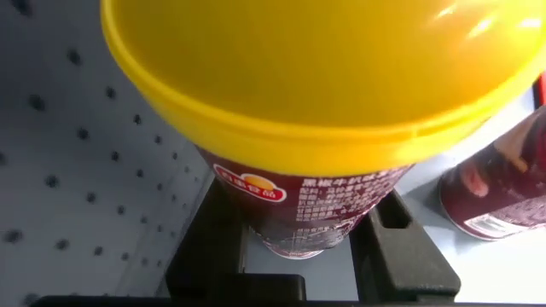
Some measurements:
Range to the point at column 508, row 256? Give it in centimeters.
22.0

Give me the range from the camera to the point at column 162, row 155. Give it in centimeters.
19.2

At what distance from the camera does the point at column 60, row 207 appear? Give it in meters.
0.128

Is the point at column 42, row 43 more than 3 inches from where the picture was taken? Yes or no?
Yes

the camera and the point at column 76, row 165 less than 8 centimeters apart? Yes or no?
No

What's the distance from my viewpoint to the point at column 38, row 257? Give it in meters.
0.123

